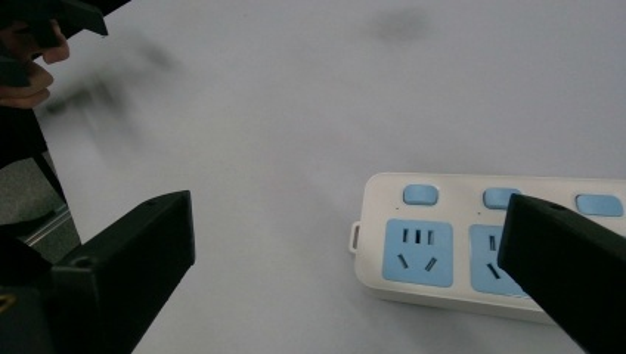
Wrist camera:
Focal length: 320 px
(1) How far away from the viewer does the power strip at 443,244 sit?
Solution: 16.4 cm
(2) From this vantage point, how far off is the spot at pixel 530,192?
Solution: 16.6 cm
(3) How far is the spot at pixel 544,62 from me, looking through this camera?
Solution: 23.9 cm
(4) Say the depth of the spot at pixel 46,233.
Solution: 123.2 cm
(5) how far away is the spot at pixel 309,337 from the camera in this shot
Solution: 18.5 cm
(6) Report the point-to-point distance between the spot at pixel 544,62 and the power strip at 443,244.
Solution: 17.7 cm
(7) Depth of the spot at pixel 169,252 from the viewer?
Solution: 7.4 cm
